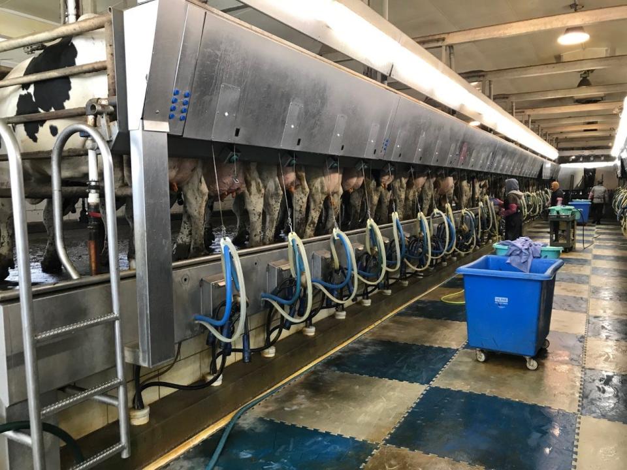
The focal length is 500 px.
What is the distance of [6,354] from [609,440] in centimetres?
303

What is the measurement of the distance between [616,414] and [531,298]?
95 cm

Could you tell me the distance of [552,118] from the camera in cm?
1677

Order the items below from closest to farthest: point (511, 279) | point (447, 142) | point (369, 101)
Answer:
point (511, 279) → point (369, 101) → point (447, 142)

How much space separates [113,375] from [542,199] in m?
18.3

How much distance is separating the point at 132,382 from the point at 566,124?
1934 centimetres

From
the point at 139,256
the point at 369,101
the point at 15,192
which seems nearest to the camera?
the point at 15,192

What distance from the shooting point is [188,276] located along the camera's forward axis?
111 inches

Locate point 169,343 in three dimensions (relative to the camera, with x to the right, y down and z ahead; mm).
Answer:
(-741, 556, 2561)

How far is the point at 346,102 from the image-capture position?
411 cm

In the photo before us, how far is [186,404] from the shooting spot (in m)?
2.92

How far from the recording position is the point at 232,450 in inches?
109

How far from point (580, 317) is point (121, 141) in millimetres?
4918

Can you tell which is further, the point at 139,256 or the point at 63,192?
the point at 63,192

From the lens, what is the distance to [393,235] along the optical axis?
577 cm

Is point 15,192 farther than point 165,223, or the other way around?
point 165,223

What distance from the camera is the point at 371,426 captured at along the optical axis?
118 inches

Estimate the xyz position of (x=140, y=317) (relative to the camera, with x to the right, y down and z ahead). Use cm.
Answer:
(-85, 41, 244)

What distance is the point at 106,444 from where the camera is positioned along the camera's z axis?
8.14 ft

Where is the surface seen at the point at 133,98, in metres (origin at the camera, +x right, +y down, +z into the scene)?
(-0.85, -0.65, 2.35)

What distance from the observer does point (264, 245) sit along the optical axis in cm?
398

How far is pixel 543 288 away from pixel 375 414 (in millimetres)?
1661

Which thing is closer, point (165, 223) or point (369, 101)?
point (165, 223)
